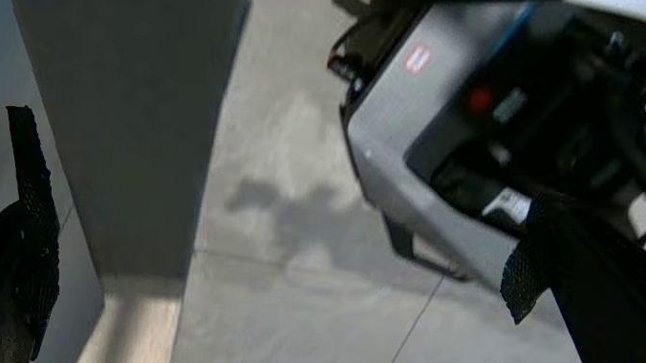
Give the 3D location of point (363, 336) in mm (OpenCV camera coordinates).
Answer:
(88, 352, 1389)

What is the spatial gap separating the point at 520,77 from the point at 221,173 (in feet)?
1.90

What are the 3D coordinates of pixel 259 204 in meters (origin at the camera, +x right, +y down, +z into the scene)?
(-0.127, 0.047, 1.188)

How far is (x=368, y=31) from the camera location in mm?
783

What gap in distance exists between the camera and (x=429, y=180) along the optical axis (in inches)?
33.12

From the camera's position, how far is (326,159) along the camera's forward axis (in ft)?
3.68

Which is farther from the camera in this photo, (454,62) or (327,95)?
(327,95)

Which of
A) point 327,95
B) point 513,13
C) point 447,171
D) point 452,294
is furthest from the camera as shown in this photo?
point 452,294

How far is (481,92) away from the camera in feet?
2.49

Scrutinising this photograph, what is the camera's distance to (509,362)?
4.729 feet

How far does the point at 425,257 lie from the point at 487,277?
0.304ft

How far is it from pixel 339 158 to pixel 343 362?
573mm

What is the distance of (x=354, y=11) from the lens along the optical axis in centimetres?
96.9

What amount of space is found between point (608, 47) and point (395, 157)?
0.31m

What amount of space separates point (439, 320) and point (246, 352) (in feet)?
1.49

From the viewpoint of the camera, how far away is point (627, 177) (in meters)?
0.78

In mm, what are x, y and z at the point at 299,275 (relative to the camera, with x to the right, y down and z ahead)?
(-53, 199, 1287)

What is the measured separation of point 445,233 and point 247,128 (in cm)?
40.8

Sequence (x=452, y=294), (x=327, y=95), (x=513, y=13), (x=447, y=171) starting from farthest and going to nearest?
(x=452, y=294)
(x=327, y=95)
(x=447, y=171)
(x=513, y=13)

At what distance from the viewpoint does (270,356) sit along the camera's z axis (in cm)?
143.9

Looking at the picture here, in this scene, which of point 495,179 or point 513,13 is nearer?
point 513,13

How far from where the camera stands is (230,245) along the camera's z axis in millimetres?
1248
